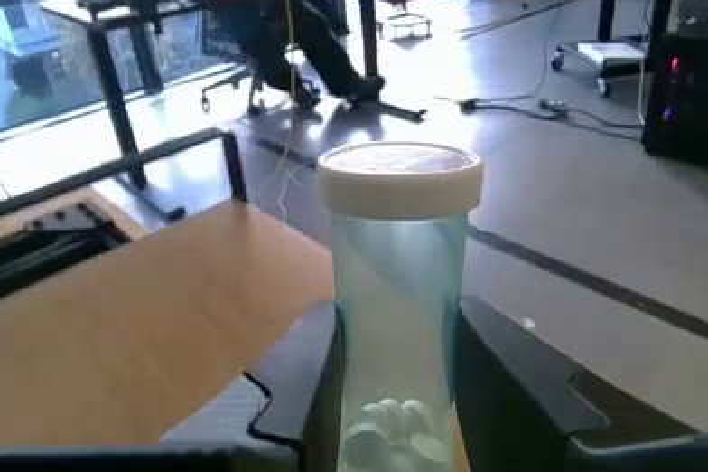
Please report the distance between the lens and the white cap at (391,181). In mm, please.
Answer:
around 80 mm
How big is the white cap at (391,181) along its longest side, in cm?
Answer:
around 2.3 cm
